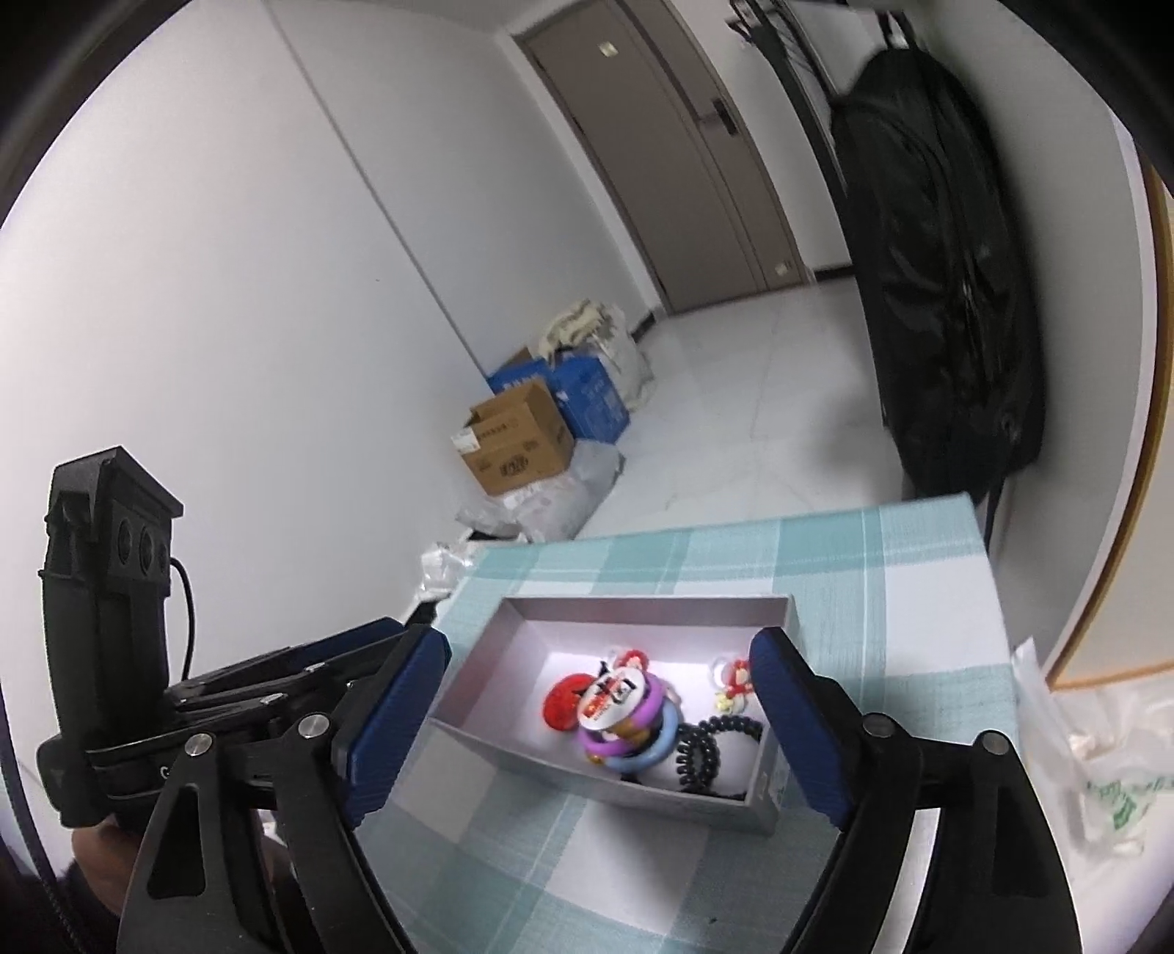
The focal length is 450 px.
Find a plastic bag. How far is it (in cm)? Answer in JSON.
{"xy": [552, 508], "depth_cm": 113.7}
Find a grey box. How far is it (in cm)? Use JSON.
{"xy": [536, 641], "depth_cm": 30.1}
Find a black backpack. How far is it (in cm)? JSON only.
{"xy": [935, 246], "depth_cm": 22.1}
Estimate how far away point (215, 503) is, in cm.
72.6
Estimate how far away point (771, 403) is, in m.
1.267
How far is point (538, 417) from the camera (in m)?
1.157
